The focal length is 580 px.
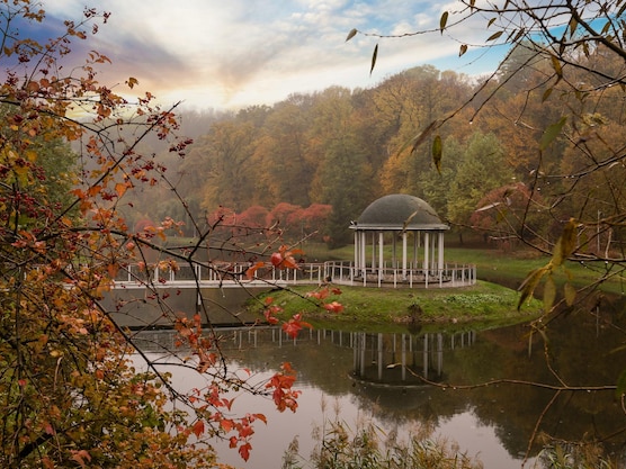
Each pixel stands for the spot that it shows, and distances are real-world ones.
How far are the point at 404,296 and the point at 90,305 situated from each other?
63.6 feet

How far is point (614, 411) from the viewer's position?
38.6ft

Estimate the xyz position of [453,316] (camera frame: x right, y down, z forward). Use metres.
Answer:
(5.05, 2.96, 21.09)

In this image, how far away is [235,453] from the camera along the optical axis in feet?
32.8

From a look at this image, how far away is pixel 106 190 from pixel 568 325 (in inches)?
783

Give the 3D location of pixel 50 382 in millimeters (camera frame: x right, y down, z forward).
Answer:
(-1843, 1042, 4087)

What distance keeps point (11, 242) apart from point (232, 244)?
4.04 ft

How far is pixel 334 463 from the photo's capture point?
8651 millimetres

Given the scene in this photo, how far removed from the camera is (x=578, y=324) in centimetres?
2071

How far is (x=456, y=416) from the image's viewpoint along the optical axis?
1182cm

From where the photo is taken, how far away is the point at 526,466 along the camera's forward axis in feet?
31.1

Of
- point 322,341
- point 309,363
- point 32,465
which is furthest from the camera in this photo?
point 322,341

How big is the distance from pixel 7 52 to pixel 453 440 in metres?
8.89

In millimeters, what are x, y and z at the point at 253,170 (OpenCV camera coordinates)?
(-5937, -6451, 58685)

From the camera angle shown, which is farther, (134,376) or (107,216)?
(134,376)

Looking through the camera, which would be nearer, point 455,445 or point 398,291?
point 455,445

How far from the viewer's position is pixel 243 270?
310 cm

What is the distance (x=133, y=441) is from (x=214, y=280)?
1997 cm

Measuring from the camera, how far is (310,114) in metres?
64.2

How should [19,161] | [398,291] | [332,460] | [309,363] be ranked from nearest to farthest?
[19,161] < [332,460] < [309,363] < [398,291]

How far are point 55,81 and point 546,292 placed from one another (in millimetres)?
3485

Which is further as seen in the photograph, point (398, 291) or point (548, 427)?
point (398, 291)

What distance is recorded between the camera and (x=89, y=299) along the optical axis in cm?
348
